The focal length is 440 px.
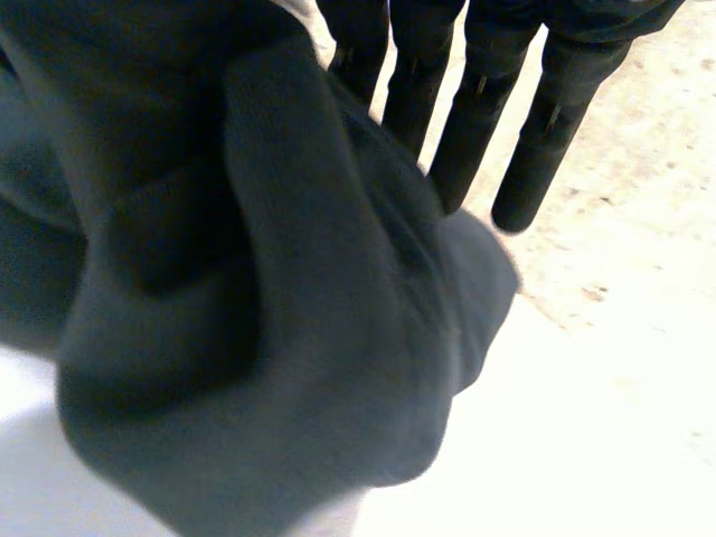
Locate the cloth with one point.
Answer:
(245, 313)

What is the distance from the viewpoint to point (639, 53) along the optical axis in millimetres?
508
